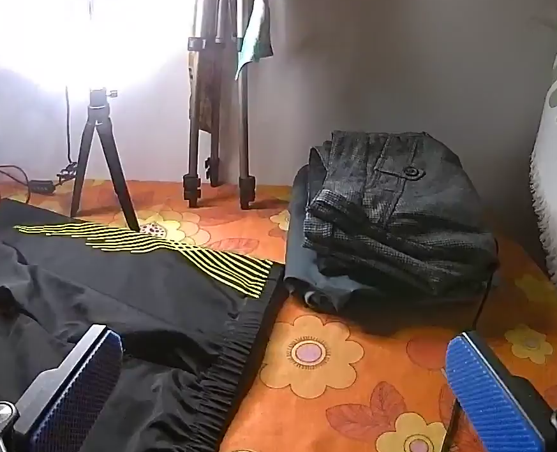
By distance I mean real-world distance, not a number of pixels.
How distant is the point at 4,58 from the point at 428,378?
79.3cm

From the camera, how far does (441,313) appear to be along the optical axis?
404mm

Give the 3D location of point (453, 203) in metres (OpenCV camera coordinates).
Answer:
(0.196, -0.025, 0.410)

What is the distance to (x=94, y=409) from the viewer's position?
86mm

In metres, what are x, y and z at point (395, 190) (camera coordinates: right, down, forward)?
(0.133, -0.040, 0.436)

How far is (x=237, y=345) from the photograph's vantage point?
0.328 meters

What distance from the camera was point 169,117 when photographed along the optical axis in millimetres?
610

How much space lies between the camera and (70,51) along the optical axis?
0.434 meters

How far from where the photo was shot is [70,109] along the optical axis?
0.593 metres

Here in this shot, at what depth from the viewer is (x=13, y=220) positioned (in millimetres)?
509

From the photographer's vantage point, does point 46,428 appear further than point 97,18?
No

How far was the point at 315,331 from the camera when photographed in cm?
37.8

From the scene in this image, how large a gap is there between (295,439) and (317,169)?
337 millimetres

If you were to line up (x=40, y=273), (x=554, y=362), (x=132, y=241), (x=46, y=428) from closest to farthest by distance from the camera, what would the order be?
(x=46, y=428)
(x=554, y=362)
(x=40, y=273)
(x=132, y=241)

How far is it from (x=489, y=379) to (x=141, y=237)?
1.539 feet

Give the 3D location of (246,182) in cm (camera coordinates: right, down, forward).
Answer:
(-4.6, -6.3, 57.1)

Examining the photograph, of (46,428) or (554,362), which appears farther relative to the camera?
(554,362)

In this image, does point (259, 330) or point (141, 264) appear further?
point (141, 264)

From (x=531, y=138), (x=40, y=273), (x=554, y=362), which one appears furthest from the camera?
(x=531, y=138)

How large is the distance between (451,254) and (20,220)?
1.938ft

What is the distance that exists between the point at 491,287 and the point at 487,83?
1.140 ft

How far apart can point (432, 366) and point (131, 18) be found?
596 mm

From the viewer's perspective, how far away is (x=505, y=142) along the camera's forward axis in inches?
24.05
